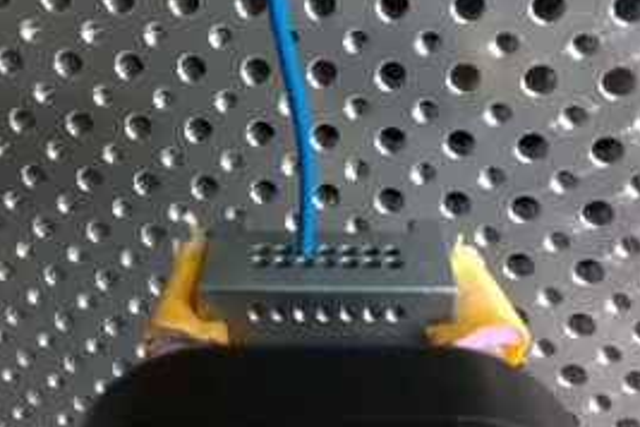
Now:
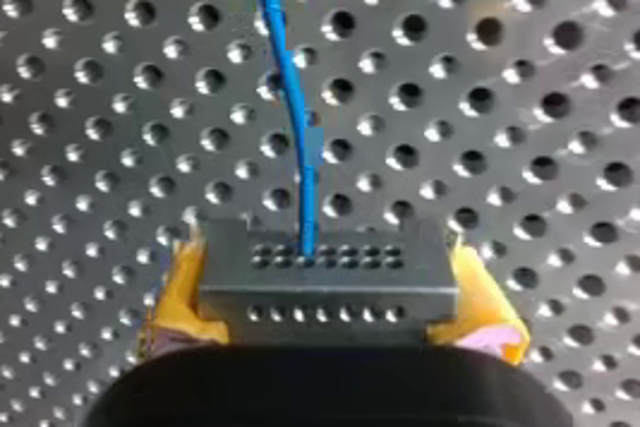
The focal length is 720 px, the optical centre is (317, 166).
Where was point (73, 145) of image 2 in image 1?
[127, 250]
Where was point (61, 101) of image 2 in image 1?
[118, 211]
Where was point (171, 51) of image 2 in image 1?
[228, 164]
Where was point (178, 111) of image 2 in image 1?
[232, 219]
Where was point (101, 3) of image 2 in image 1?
[162, 122]
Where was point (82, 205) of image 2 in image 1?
[134, 307]
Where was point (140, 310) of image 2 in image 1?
hidden
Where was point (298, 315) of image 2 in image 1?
moved
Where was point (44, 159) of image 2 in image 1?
[98, 264]
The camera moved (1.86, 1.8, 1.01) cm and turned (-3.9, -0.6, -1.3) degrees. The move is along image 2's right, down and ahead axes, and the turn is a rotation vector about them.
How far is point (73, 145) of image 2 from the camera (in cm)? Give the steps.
Match in image 1: (127, 250)
Lens distortion: small
Corrected for the turn = (127, 250) rotated by (3.9, 0.6, 1.3) degrees = (135, 196)
Shift in x = 135 - 73 = 62 px
Pixels from centre = 135 - 317 = -182 px
Depth = (focal length * move right - pixels from centre * move ahead) / shift = (720 * 1.86 - (-182) * 1.01) / 62 = (1339.2 - (-183.82)) / 62 = 1523.02 / 62 = 24.6 cm
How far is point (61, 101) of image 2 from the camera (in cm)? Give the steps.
Match in image 1: (118, 211)
Lens distortion: small
Corrected for the turn = (118, 211) rotated by (3.9, 0.6, 1.3) degrees = (126, 157)
Shift in x = 126 - 61 = 65 px
Pixels from centre = 126 - 317 = -191 px
Depth = (focal length * move right - pixels from centre * move ahead) / shift = (720 * 1.86 - (-191) * 1.01) / 65 = (1339.2 - (-192.91)) / 65 = 1532.11 / 65 = 23.6 cm
